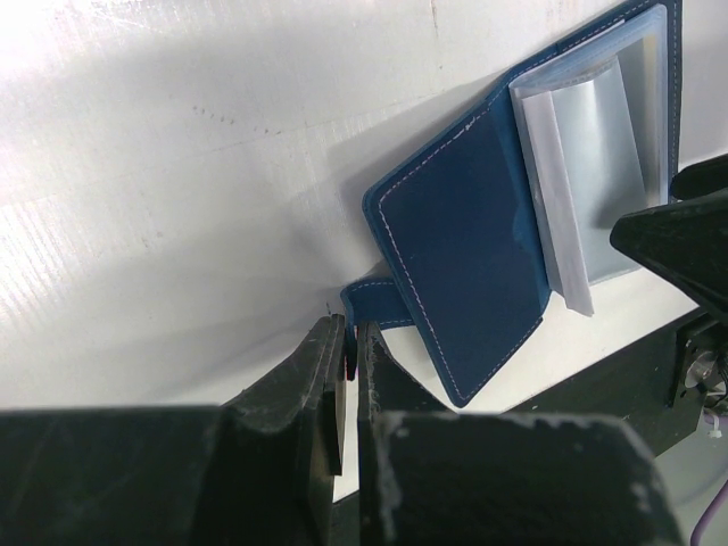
<question>I want the one farther from the camera, pixel (588,322) or pixel (248,349).
[1] pixel (248,349)
[2] pixel (588,322)</question>
<answer>2</answer>
<question>camera to pixel (658,231) distance pls
[1] 153 mm
[2] 80 mm</question>
<answer>1</answer>
<question>Which is the closer of the two, pixel (568,206) or pixel (664,196)?
[1] pixel (568,206)
[2] pixel (664,196)</question>
<answer>1</answer>
